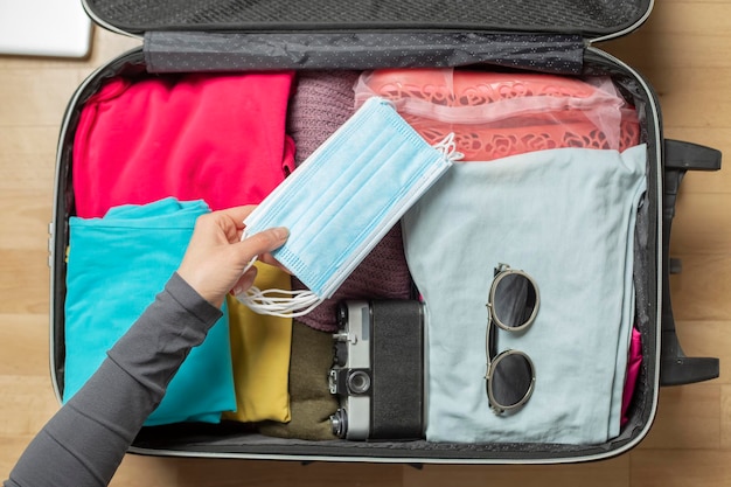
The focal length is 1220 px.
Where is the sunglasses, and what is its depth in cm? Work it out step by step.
Location: (509, 318)
Edge pixels: (506, 410), (513, 269)
Span in the image = √((513 − 506)² + (410 − 269)²) = 141 px
Physical span ≈ 13.2 cm
Distance from the camera = focal length × physical span / span in the image = 1220 × 13.2 / 141 = 114.2 cm
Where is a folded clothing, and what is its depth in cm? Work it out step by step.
Location: (569, 278)
Edge pixels: (515, 439), (545, 152)
Span in the image = √((545 − 515)² + (439 − 152)²) = 289 px
Physical span ≈ 27.0 cm
Distance from the camera = focal length × physical span / span in the image = 1220 × 27.0 / 289 = 114.0 cm
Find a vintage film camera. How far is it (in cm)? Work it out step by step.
Location: (378, 370)
Edge pixels: (377, 438), (381, 300)
Span in the image = √((381 − 377)² + (438 − 300)²) = 138 px
Physical span ≈ 13.0 cm
Distance from the camera = focal length × physical span / span in the image = 1220 × 13.0 / 138 = 114.9 cm
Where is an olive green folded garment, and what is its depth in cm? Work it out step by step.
Location: (307, 388)
Edge pixels: (301, 438), (314, 329)
Span in the image = √((314 − 301)² + (438 − 329)²) = 110 px
Physical span ≈ 10.6 cm
Distance from the camera = focal length × physical span / span in the image = 1220 × 10.6 / 110 = 117.6 cm
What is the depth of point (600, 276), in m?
1.135
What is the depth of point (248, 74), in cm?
116.3
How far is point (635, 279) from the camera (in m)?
1.160
